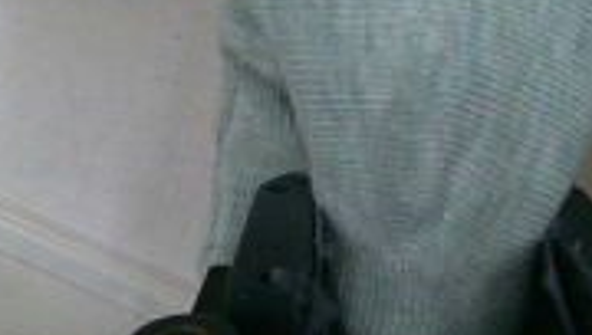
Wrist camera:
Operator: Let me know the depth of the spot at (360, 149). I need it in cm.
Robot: 9.2cm
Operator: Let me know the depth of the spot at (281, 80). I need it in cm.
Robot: 10.4cm
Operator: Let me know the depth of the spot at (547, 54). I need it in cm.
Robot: 8.7cm
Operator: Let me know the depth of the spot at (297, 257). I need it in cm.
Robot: 8.3cm
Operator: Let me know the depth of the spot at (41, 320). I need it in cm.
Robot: 18.1cm
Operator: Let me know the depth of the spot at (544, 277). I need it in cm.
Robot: 8.7cm
